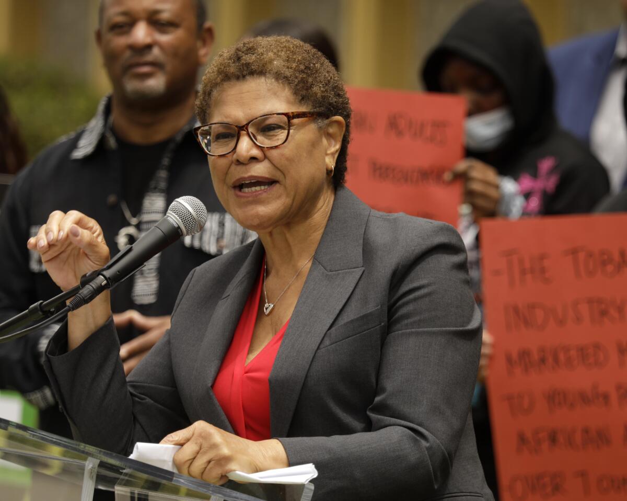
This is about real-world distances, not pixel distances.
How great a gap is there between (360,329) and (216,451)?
601 mm

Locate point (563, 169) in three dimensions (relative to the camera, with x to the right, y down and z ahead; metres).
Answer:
(1.02, -0.33, 8.07)

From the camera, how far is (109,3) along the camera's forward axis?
7187 mm

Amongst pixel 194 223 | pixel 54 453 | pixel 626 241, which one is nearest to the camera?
pixel 54 453

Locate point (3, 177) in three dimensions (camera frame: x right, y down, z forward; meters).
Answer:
(-1.27, -0.30, 8.14)

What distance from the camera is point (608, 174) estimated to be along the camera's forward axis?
8656 millimetres

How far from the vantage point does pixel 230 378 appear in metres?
4.68

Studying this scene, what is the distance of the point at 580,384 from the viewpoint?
7031 millimetres

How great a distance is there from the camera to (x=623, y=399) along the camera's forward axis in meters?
6.96

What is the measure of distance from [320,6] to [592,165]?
17.3 m

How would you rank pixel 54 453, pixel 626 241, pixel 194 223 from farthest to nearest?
pixel 626 241 → pixel 194 223 → pixel 54 453

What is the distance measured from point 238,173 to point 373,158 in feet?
11.1

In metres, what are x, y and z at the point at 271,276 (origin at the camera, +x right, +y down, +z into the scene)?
(-0.11, 0.07, 5.10)

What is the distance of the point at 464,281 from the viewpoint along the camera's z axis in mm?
4535

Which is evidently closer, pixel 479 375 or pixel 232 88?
pixel 232 88

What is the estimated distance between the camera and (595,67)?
10445mm

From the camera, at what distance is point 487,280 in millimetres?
7152

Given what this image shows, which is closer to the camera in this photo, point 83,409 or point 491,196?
point 83,409

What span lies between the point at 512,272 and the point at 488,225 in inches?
8.2

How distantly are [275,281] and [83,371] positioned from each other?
55cm

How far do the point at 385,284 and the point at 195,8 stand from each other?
3.06 meters

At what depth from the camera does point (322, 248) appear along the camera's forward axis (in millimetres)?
4789

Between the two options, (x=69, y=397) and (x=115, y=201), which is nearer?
(x=69, y=397)
